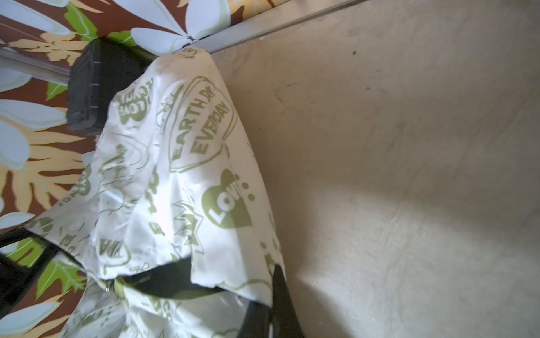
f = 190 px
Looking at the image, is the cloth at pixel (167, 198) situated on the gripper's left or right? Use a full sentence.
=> From the hand's current position, the cloth at pixel (167, 198) is to the left.
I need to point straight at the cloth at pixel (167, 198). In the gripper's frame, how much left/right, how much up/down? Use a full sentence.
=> The alignment correction needed for the cloth at pixel (167, 198) in the end effector's frame is 6.2 cm to the left and 2.1 cm up.
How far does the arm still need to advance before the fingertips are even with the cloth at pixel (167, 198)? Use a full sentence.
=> Counting only the direction the gripper points, the cloth at pixel (167, 198) is ahead of the jaw tips by 3.2 cm.
